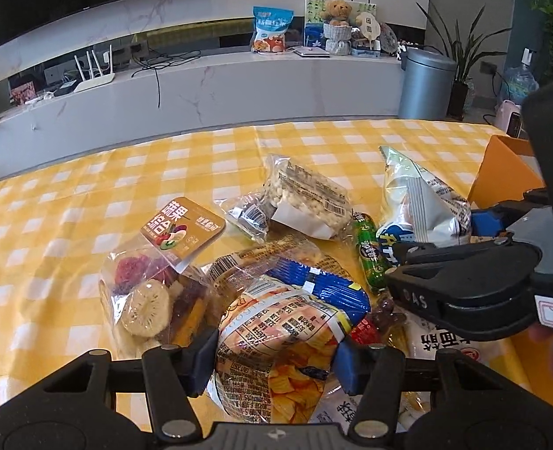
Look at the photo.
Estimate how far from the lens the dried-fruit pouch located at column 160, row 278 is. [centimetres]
Around 18 centimetres
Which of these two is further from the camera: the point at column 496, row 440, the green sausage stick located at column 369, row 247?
The green sausage stick located at column 369, row 247
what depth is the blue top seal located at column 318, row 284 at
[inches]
Around 6 inches
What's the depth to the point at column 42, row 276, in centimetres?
Around 26 centimetres
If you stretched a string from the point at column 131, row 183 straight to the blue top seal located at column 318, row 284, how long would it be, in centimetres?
Around 31 centimetres
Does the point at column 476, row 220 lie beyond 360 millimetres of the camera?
Nope
